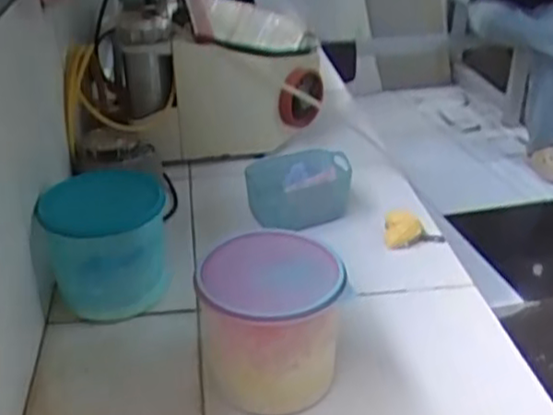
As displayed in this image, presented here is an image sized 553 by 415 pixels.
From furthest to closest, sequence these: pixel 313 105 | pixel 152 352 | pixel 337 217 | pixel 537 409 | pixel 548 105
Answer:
pixel 548 105 > pixel 313 105 > pixel 337 217 > pixel 152 352 > pixel 537 409

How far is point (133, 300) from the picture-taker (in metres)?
0.942

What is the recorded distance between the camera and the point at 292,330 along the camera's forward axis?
27.94 inches

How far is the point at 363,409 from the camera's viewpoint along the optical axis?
774mm

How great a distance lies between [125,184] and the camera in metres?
0.952

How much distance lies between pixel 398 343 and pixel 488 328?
0.124 m

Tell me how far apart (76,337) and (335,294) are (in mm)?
378

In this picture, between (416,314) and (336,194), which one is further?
(336,194)

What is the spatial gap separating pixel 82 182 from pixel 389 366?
48.4 centimetres

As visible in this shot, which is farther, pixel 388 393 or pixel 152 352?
pixel 152 352

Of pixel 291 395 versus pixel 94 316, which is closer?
pixel 291 395

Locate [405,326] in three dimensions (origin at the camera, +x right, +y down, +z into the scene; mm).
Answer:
(168, 154, 899)

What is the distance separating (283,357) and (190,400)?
145 mm

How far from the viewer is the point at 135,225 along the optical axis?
2.894 ft

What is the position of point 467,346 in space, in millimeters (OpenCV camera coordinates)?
(237, 172, 864)

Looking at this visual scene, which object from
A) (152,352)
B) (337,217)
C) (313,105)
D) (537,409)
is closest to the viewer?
(537,409)

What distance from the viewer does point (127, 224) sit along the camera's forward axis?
874 mm

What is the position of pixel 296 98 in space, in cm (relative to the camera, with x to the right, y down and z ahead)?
(3.8, -21.0, 132.3)

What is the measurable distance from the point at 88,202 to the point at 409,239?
47.9 cm

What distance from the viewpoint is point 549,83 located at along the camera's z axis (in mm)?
2668

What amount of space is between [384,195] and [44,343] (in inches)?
22.82

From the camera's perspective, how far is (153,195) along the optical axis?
921mm

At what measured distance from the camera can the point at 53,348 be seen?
0.881 metres
